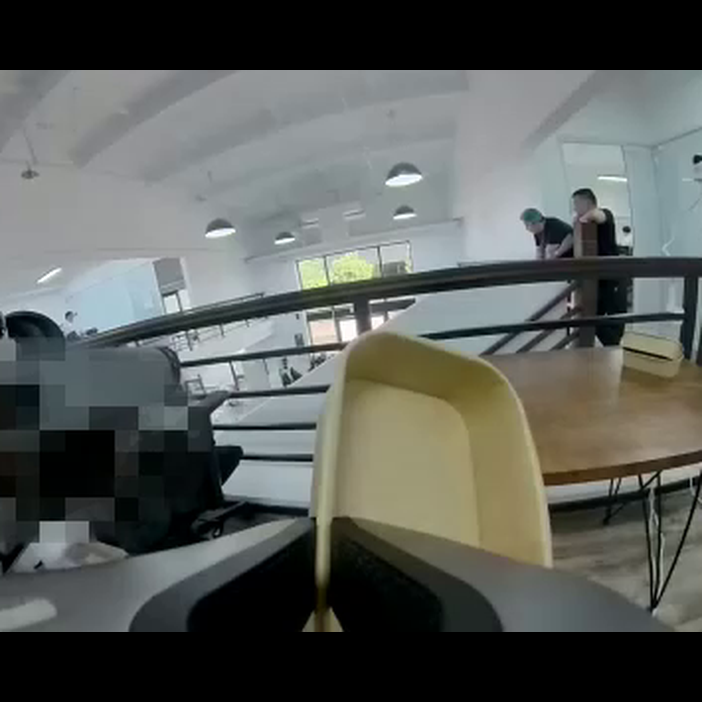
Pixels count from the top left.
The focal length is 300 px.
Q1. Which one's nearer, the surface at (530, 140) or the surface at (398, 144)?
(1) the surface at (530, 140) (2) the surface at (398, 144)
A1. 1

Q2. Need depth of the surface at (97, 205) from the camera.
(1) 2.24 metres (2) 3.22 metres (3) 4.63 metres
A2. 2

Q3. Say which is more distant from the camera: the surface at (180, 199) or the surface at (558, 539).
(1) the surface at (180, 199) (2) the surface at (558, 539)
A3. 1

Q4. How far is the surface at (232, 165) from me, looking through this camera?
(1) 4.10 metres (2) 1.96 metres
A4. 1

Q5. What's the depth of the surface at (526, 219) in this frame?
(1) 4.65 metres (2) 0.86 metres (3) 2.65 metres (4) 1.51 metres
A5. 3

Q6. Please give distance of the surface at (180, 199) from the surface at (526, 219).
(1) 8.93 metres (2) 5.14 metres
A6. 2

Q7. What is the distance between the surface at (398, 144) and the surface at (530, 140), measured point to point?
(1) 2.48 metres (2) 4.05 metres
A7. 1

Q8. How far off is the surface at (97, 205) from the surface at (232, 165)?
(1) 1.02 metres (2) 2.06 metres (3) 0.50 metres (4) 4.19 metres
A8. 2

